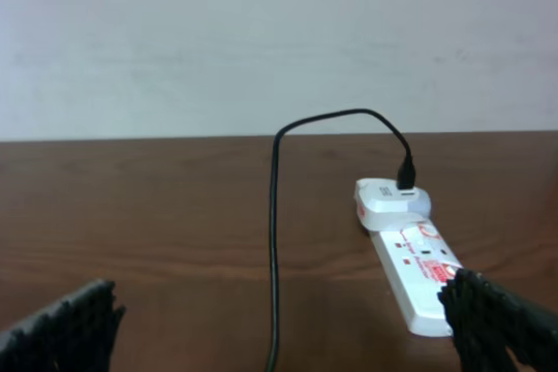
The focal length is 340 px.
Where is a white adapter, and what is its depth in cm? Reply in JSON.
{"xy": [416, 257], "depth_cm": 30.3}
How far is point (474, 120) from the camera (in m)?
0.61
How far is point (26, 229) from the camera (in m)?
0.39
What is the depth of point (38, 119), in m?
0.60
